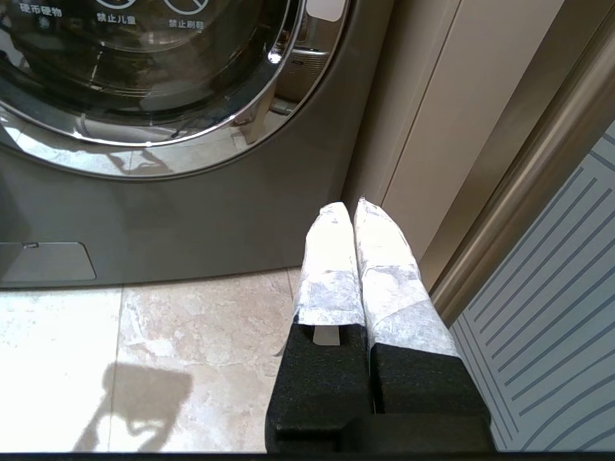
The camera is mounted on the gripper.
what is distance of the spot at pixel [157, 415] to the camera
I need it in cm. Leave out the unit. 66
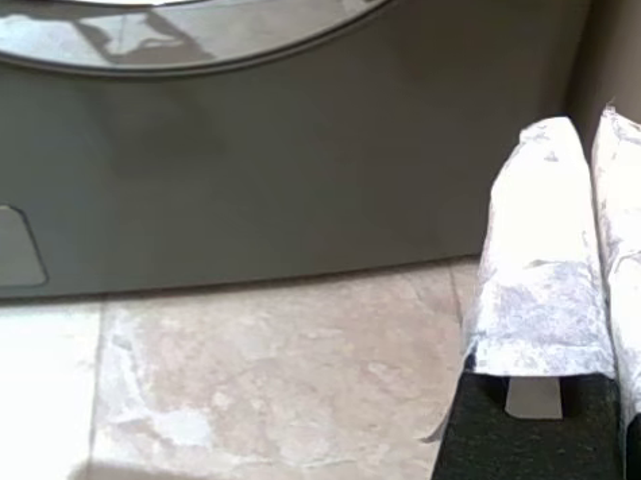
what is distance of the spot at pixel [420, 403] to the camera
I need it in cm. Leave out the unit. 79
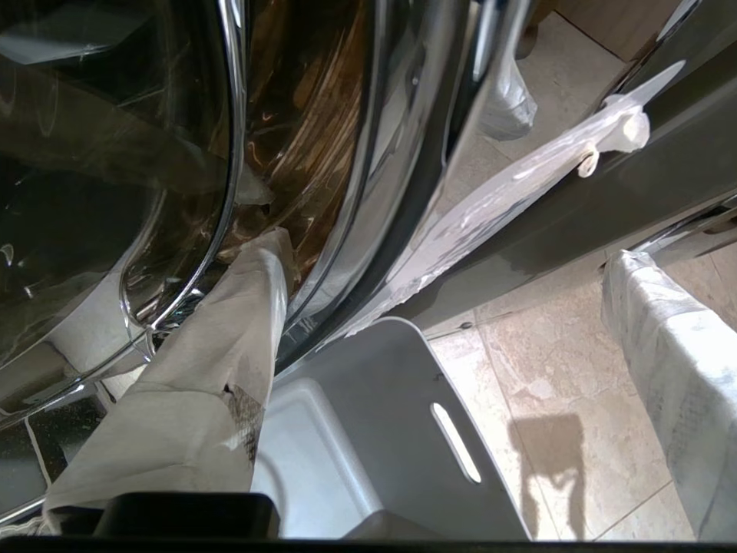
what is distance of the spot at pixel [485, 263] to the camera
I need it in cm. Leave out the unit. 34
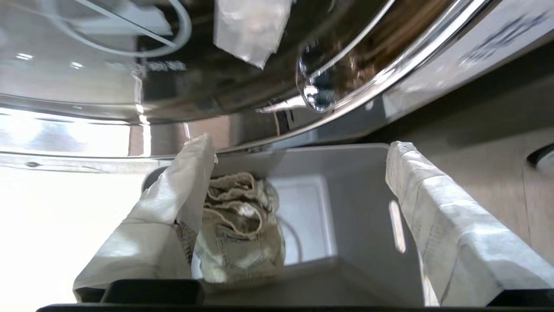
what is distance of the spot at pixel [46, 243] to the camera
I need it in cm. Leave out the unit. 55
